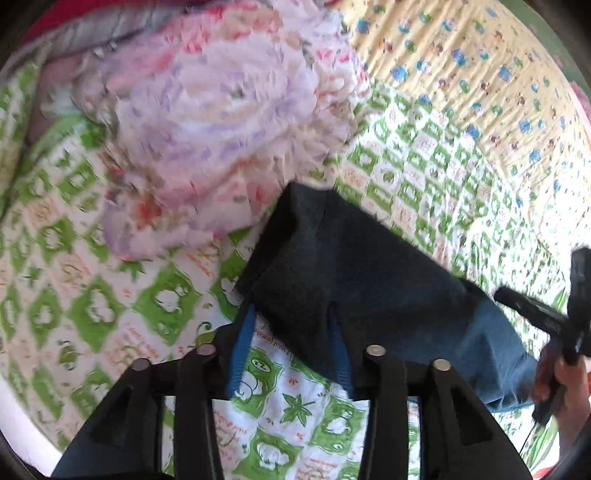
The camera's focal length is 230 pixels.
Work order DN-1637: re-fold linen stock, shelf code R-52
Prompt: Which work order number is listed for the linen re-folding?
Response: DN-1637

Prompt: Please tell me the depth of pixel [205, 235] as seen from the camera. (in m) Just the number.
Response: 0.141

Prompt: Roughly how far is pixel [236, 115] from the floral cloth near [222, 122] in the actual scene (m)? Just the number.
Response: 0.016

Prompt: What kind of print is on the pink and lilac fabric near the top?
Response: large flowers

Prompt: What is the depth value of the floral cloth near [222, 122] (m)? Just the number.
Response: 0.158

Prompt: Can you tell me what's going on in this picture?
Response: Black robotic grippers are positioned by a dark piece of fabric on a bed-like surface covered in patterned cloths, with a person's hand at the right edge.

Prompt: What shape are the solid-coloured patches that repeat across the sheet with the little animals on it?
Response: squares or diamonds

